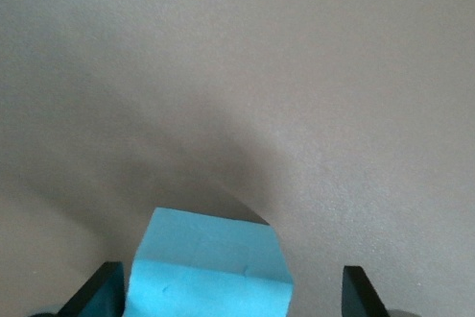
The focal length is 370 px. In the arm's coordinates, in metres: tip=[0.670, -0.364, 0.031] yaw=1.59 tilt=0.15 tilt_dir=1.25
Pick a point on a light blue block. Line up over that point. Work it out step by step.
Light blue block: at (210, 285)
Where the gripper would land: (233, 284)
Error right in the picture ≈ -0.010 m
Error up in the picture ≈ 0.013 m
Picture right, in the arm's axes = (cos(yaw), sin(yaw)) = (cos(1.59), sin(1.59)) = (-0.019, 1.000)
Picture up, in the arm's axes = (-sin(yaw), cos(yaw)) = (-1.000, -0.019)
Move = error right · picture right + error up · picture up = -0.010 · (-0.019, 1.000) + 0.013 · (-1.000, -0.019) = (-0.013, -0.010) m
Goal = tip + move = (0.670, -0.364) + (-0.013, -0.010) = (0.657, -0.374) m
Distance to move = √((-0.013)² + (-0.010)²) = 0.016 m
Lined up already (within 0.02 m)? 0.016 < 0.02, so yes
